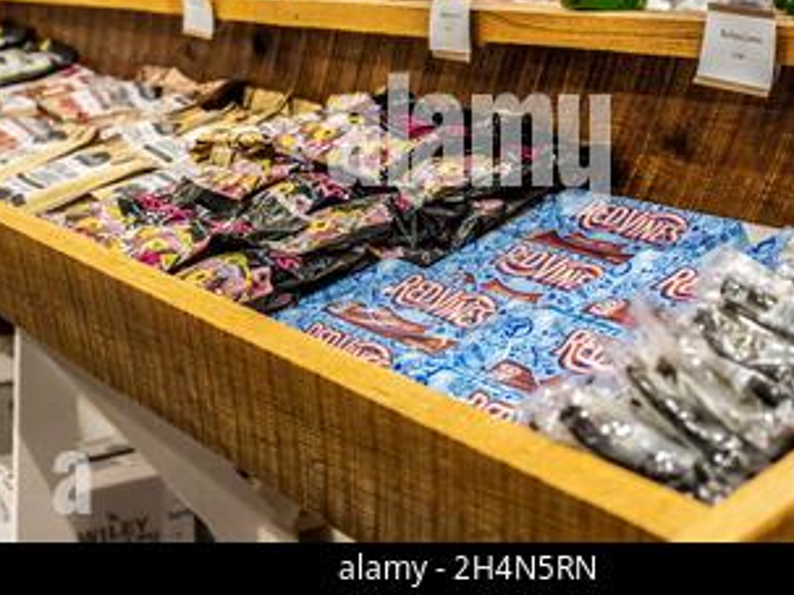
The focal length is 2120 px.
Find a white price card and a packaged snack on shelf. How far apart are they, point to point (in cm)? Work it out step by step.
White price card: at (737, 51), depth ≈ 182.5 cm
Packaged snack on shelf: at (66, 179), depth ≈ 232.6 cm
Difference in the image plane ≈ 68.3 cm
Depth difference = 232.6 - 182.5 = 50.1 cm
Distance = sqrt(difference in the image plane^2 + depth difference^2) = sqrt(68.3^2 + 50.1^2) = 84.7 cm
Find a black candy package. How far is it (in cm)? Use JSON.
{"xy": [273, 273], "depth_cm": 189.4}
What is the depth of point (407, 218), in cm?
198.3
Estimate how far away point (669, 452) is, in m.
1.398
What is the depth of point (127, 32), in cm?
312.4
